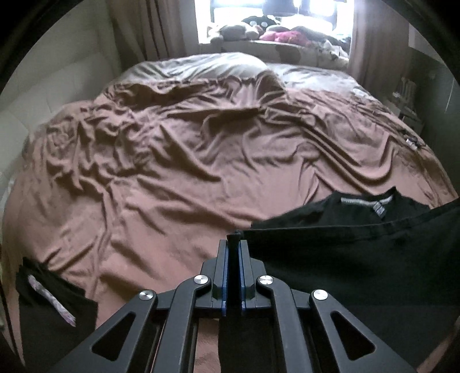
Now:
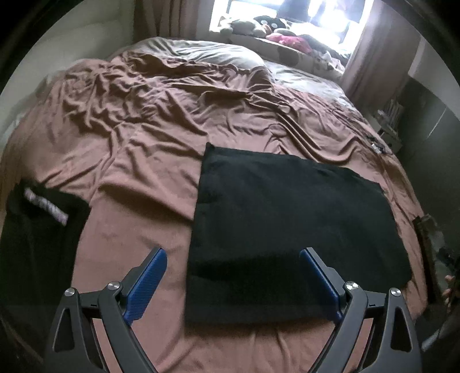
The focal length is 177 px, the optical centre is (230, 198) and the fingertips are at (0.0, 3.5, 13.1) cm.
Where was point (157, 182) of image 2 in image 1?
[165, 270]
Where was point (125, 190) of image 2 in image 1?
[126, 282]
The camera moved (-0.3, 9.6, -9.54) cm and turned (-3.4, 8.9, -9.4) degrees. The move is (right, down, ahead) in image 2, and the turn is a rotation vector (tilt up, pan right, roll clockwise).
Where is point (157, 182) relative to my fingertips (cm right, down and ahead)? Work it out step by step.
Same point in image 1: (165, 270)
Lens distortion: too large to triangulate
Depth by eye: about 29.6 cm
Right of the camera: about -13.0 cm
Down from the camera: about -2.8 cm
From the fingertips = (right, down, depth) - fingertips = (-13.0, -2.8, 29.6) - (0.0, 3.5, 13.1) = (-13.0, -6.3, 16.5) cm
Between the fingers? no
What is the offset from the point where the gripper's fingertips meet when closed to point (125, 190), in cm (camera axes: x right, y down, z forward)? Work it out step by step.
Same point in image 1: (126, 282)
Lens distortion: too large to triangulate
Depth by eye: about 27.0 cm
Right of the camera: about -18.3 cm
Down from the camera: about -1.4 cm
From the fingertips = (right, down, depth) - fingertips = (-18.3, -1.4, 27.0) - (0.0, 3.5, 13.1) = (-18.3, -4.9, 13.9) cm
Between the fingers? no
